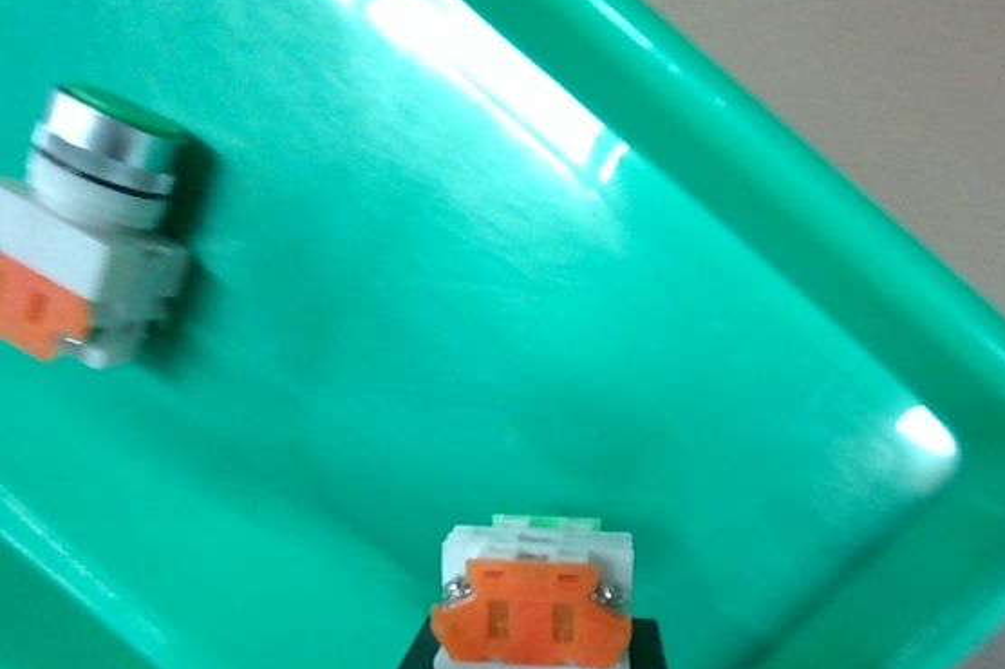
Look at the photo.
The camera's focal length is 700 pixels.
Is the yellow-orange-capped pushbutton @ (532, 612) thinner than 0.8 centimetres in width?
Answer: No
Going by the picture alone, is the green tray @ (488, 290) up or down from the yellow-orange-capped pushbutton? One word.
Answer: Up
